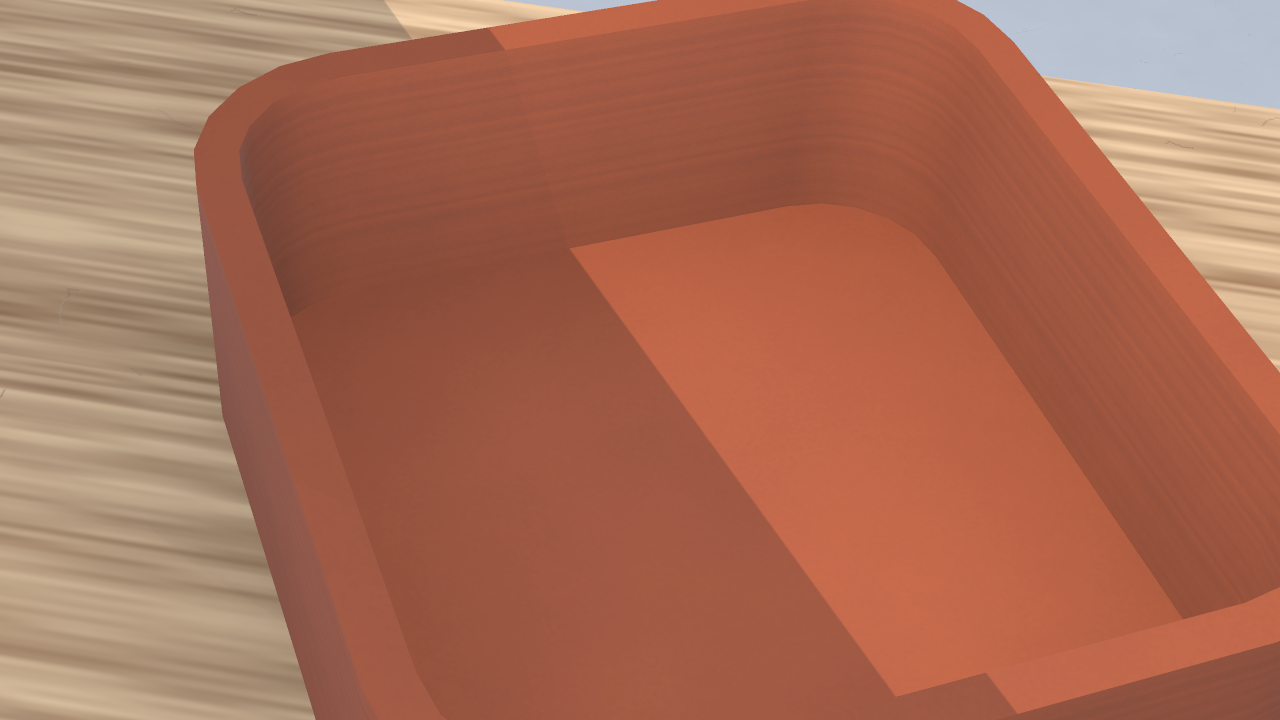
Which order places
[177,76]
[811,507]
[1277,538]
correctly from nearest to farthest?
[1277,538] → [811,507] → [177,76]

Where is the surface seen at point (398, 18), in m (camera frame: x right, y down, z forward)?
(-0.045, -0.064, 0.397)

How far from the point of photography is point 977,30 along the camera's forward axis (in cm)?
32.6

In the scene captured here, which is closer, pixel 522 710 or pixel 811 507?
pixel 522 710

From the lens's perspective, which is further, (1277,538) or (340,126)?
(340,126)

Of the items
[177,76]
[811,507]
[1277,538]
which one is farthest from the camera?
[177,76]

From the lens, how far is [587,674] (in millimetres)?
286

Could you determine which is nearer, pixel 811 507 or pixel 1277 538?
pixel 1277 538

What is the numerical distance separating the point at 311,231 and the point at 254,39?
0.08 m

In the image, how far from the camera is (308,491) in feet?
0.82

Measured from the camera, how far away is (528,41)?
31.8cm

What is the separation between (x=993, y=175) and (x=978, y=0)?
4.388 ft

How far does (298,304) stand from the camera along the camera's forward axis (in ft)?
1.09

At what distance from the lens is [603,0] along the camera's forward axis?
1596 millimetres

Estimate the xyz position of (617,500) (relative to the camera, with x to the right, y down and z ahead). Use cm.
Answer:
(-0.3, 2.1, 30.9)

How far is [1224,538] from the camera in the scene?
284 mm

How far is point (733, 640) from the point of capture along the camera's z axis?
291mm

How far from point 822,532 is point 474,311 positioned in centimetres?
6.9

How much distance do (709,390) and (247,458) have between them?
0.238 feet

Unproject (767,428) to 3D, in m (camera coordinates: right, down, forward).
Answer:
(0.019, 0.010, 0.321)

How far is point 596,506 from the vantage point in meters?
0.31

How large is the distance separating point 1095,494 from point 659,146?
0.09 meters

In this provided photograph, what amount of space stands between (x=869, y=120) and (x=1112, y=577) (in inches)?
3.47
